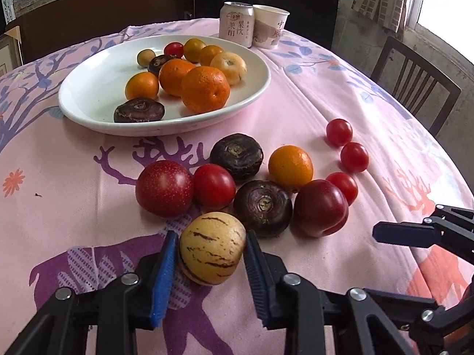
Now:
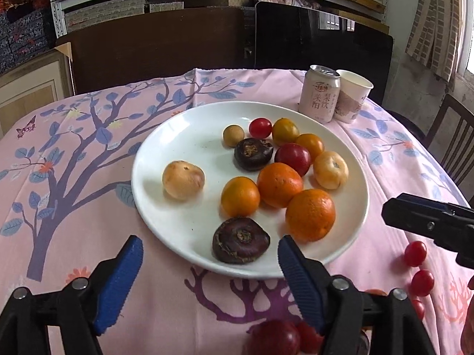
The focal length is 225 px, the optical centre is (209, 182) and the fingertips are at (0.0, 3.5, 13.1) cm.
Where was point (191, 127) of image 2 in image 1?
[114, 57]
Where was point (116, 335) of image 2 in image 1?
[30, 214]
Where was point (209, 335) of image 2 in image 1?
[110, 197]
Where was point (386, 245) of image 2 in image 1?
[304, 127]
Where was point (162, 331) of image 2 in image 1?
[69, 201]
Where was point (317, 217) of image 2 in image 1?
[203, 81]
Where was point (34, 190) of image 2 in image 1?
out of view
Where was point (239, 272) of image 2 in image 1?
[132, 129]
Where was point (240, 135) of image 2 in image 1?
[151, 55]
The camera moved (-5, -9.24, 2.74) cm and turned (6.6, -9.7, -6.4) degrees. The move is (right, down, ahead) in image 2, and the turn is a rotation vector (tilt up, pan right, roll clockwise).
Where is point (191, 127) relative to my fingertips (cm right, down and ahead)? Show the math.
In image 1: (114, 57)
Lens distortion: too large to triangulate
Estimated depth ~ 29.5 cm
Right of the camera ~ -2.5 cm
Down from the camera ~ -7.4 cm
From the fingertips = (right, down, depth) - fingertips = (-2.5, -7.4, 29.5) - (0.0, 3.5, 13.1) = (-2.5, -10.9, 16.4) cm
Is that point where the fingertips would close? no
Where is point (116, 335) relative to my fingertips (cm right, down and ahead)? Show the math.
In image 1: (30, 214)
Lens distortion: too large to triangulate
Estimated depth ~ 13.7 cm
Right of the camera ~ -7.4 cm
Down from the camera ~ 12.2 cm
From the fingertips = (right, down, depth) - fingertips = (-7.4, 12.2, 13.7) - (0.0, 3.5, 13.1) = (-7.4, 8.7, 0.6) cm
Is that point where the fingertips would close? no
